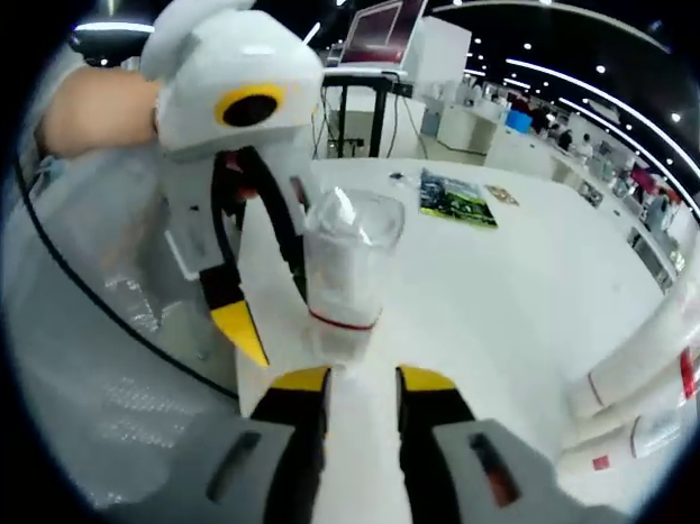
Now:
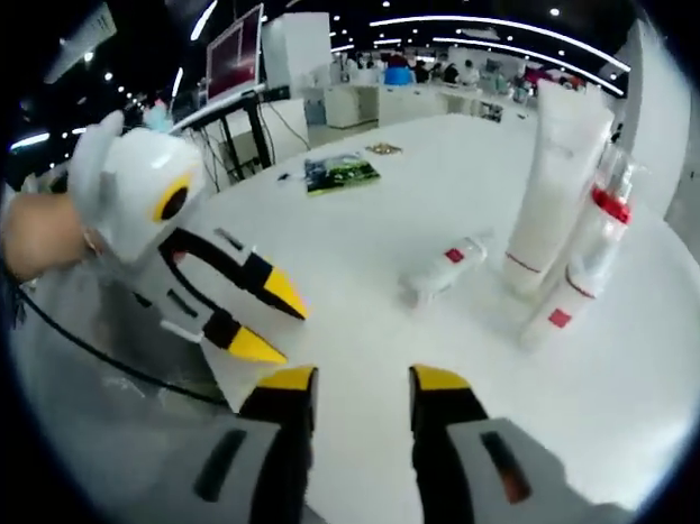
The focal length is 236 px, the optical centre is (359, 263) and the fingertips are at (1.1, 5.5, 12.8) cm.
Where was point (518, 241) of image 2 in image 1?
[603, 368]
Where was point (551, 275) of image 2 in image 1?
[611, 415]
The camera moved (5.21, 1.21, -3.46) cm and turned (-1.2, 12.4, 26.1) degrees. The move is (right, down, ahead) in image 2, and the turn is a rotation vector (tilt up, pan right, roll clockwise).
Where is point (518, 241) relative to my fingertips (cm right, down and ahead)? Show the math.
Same point in image 1: (603, 368)
Lens distortion: too large to triangulate
Depth ~ 17.2 cm
Right of the camera ~ 13.9 cm
Down from the camera ~ -1.9 cm
From the fingertips = (right, down, depth) - fingertips = (13.9, -1.9, 17.2) - (1.1, 5.5, 12.8) = (12.8, -7.4, 4.4) cm
Between the fingers? no
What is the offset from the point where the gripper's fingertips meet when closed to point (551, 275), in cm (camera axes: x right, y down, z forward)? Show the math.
Same point in image 1: (611, 415)
Lens distortion: too large to triangulate
Depth ~ 15.7 cm
Right of the camera ~ 16.9 cm
Down from the camera ~ 1.1 cm
From the fingertips = (right, down, depth) - fingertips = (16.9, 1.1, 15.7) - (1.1, 5.5, 12.8) = (15.8, -4.4, 2.9) cm
Between the fingers? no
